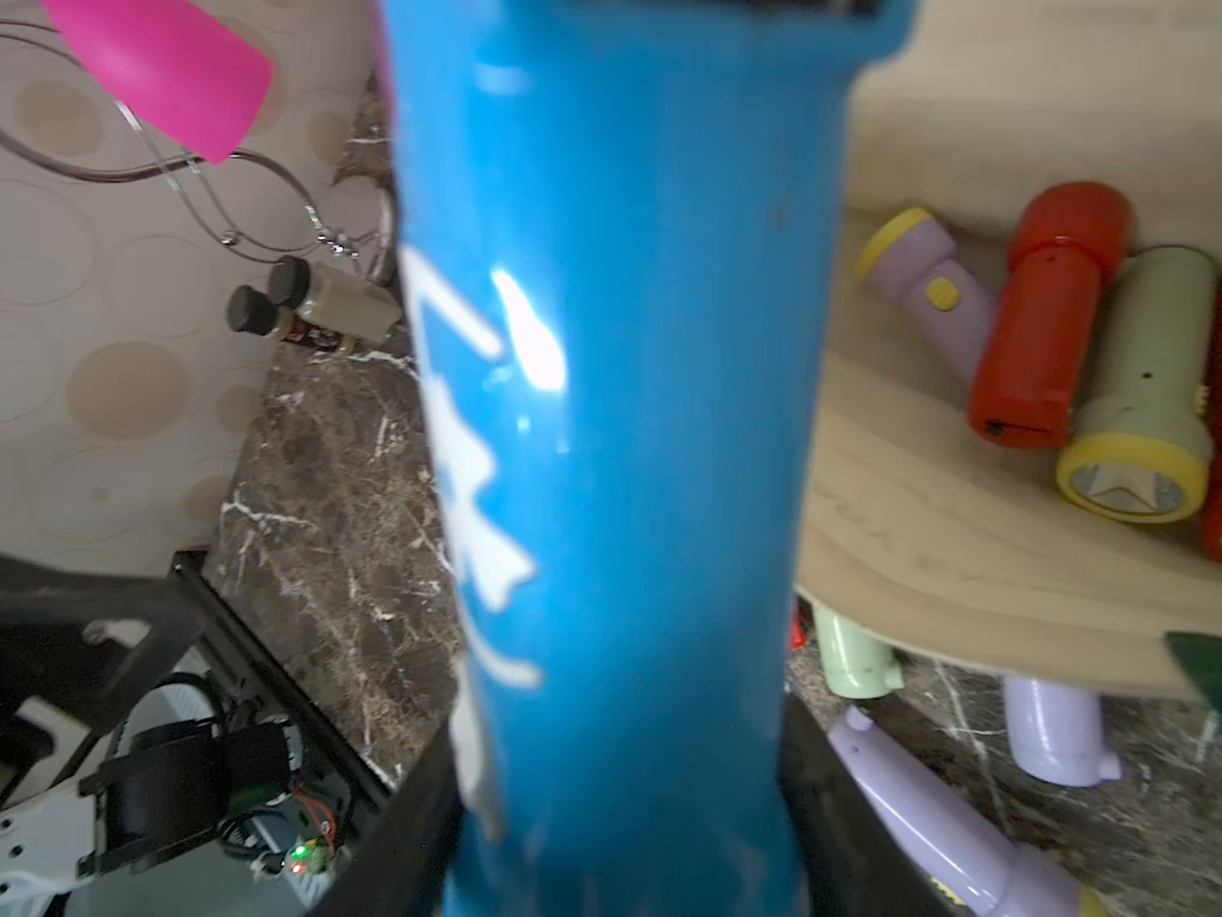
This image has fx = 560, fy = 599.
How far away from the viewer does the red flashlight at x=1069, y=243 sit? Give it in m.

0.256 m.

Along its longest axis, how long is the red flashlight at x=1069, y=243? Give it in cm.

12.3 cm.

